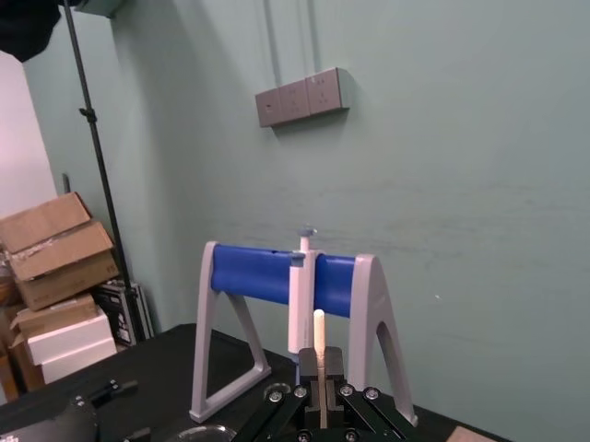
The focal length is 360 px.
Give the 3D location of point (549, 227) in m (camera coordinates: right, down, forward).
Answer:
(0.436, 0.002, 0.624)

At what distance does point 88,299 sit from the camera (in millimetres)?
1699

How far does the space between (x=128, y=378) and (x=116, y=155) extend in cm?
124.0

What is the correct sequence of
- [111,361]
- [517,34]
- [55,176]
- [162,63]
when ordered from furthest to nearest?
[55,176], [162,63], [111,361], [517,34]

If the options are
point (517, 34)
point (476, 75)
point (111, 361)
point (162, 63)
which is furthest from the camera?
point (162, 63)

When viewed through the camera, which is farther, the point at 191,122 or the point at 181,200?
the point at 181,200

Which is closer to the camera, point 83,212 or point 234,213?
point 234,213

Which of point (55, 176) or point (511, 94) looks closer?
point (511, 94)

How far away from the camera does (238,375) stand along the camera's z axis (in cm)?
70.0

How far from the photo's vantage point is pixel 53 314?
159.9 centimetres

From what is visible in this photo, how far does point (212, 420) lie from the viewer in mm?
574

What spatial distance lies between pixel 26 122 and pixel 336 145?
94.51 inches

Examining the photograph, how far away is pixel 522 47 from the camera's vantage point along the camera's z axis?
596 mm

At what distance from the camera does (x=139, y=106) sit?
1.431 meters

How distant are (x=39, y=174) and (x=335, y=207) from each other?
92.14 inches

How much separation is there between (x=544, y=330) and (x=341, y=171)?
52.4 cm

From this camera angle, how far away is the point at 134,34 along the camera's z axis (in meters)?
1.344

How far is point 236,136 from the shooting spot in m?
1.095

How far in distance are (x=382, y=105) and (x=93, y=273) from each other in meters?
1.630

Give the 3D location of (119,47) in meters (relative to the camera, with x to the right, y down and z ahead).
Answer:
(-0.716, -0.719, 1.438)

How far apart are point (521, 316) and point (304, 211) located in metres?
0.549

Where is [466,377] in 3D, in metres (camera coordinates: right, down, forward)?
(0.367, 0.328, 0.785)

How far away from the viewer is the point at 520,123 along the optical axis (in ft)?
2.034
